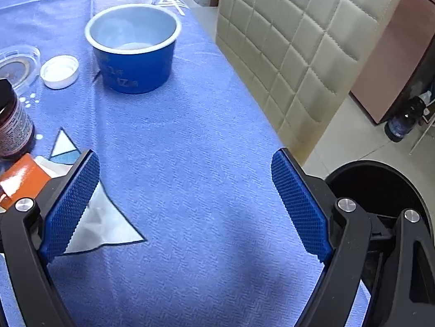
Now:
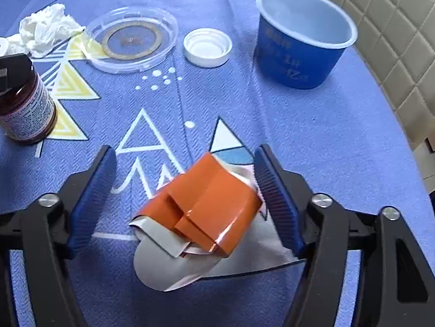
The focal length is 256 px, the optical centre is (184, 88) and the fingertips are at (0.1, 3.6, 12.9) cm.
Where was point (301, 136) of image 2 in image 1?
[130, 136]
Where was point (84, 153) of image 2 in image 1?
out of view
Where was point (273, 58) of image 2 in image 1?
[104, 71]
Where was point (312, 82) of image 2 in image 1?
[147, 85]
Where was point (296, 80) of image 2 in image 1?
[128, 87]
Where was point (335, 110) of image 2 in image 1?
[172, 107]
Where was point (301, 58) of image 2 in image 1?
[122, 67]
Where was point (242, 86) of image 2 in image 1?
[83, 100]
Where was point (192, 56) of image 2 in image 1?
[46, 81]
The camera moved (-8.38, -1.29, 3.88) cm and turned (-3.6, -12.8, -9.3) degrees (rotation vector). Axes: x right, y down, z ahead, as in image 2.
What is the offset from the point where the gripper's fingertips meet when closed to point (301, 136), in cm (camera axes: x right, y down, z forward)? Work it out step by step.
Match in image 1: (130, 136)
Lens distortion: too large to triangulate
Estimated depth ≈ 16.3 cm
Right of the camera ≈ 8.2 cm
Down from the camera ≈ 3.3 cm
From the fingertips = (right, down, depth) - fingertips = (8.2, 3.3, 16.3) - (0.1, 3.6, 12.9) = (8.1, -0.3, 3.4) cm
Between the fingers? no
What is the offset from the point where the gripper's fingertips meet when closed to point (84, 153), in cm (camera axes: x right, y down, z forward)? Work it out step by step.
Match in image 1: out of view, so can't triangulate
Estimated depth ≈ 15.2 cm
Right of the camera ≈ -6.4 cm
Down from the camera ≈ 4.1 cm
From the fingertips = (right, down, depth) - fingertips = (-6.4, 4.1, 15.2) - (0.1, 3.6, 12.9) = (-6.5, 0.5, 2.3) cm
Between the fingers? no
